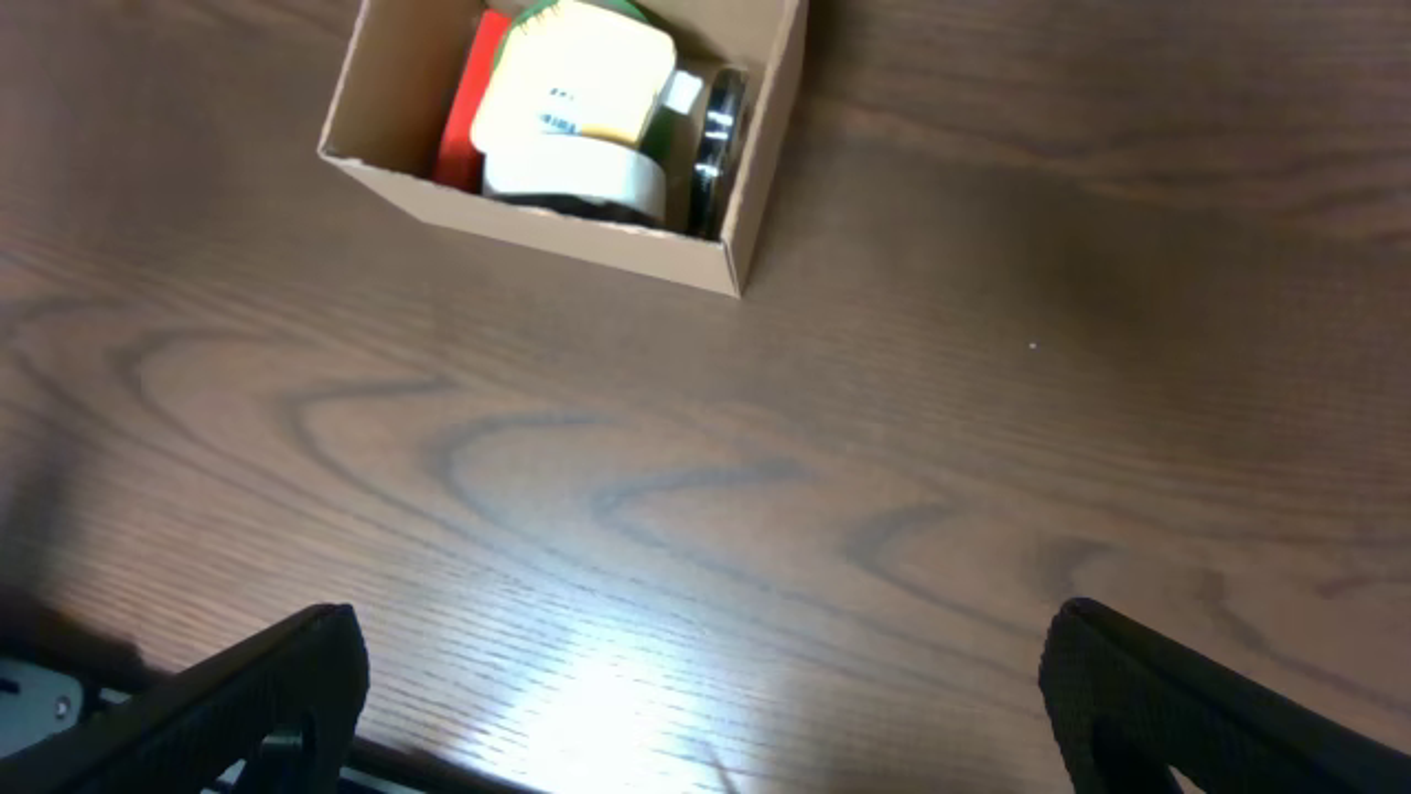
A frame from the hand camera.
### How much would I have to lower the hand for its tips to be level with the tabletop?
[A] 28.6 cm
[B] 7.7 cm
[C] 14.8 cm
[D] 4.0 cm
A

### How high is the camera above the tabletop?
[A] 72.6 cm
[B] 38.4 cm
B

